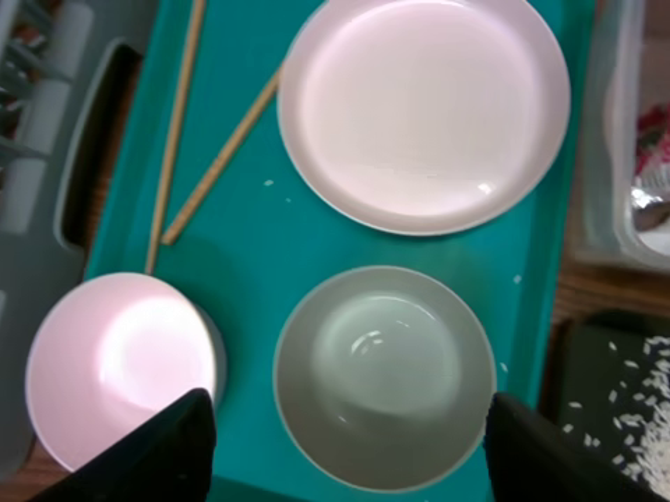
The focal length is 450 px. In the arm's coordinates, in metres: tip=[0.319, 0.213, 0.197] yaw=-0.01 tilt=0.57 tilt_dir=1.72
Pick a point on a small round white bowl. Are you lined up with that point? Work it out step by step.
Small round white bowl: at (126, 350)
Going straight down, the gripper lands at: (379, 345)
Gap right in the picture: about -0.169 m
Gap up in the picture: about -0.007 m
Picture right, in the arm's axes = (cos(yaw), sin(yaw)) = (cos(-0.01), sin(-0.01)) = (1.000, -0.010)
Picture up, in the arm's axes = (-sin(yaw), cos(yaw)) = (0.010, 1.000)
Move = gap right * picture right + gap up * picture up = -0.169 * (1.000, -0.010) + (-0.007) * (0.010, 1.000) = (-0.169, -0.005) m
New position = tip + move = (0.319, 0.213) + (-0.169, -0.005) = (0.150, 0.208) m
Length of the move = sqrt((-0.169)^2 + (-0.005)^2) = 0.169 m
Lined up (within 0.02 m)? 0.169 >= 0.02, so no
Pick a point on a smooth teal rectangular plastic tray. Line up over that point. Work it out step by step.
Smooth teal rectangular plastic tray: at (265, 241)
Going straight down, the gripper lands at: (379, 345)
Gap right in the picture: about -0.078 m
Gap up in the picture: about 0.068 m
Picture right, in the arm's axes = (cos(yaw), sin(yaw)) = (cos(-0.01), sin(-0.01)) = (1.000, -0.010)
Picture up, in the arm's axes = (-sin(yaw), cos(yaw)) = (0.010, 1.000)
Move = gap right * picture right + gap up * picture up = -0.078 * (1.000, -0.010) + 0.068 * (0.010, 1.000) = (-0.077, 0.069) m
New position = tip + move = (0.319, 0.213) + (-0.077, 0.069) = (0.242, 0.282) m
Length of the move = sqrt((-0.077)^2 + 0.069^2) = 0.103 m
Lined up before the move (within 0.02 m)? 0.103 >= 0.02, so no
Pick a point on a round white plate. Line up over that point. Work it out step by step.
Round white plate: at (425, 96)
Going straight down, the gripper lands at: (379, 345)
Gap right in the picture: about 0.031 m
Gap up in the picture: about 0.165 m
Picture right, in the arm's axes = (cos(yaw), sin(yaw)) = (cos(-0.01), sin(-0.01)) = (1.000, -0.010)
Picture up, in the arm's axes = (-sin(yaw), cos(yaw)) = (0.010, 1.000)
Move = gap right * picture right + gap up * picture up = 0.031 * (1.000, -0.010) + 0.165 * (0.010, 1.000) = (0.033, 0.165) m
New position = tip + move = (0.319, 0.213) + (0.033, 0.165) = (0.352, 0.378) m
Length of the move = sqrt(0.033^2 + 0.165^2) = 0.168 m
Lined up before the move (within 0.02 m)? 0.168 >= 0.02, so no
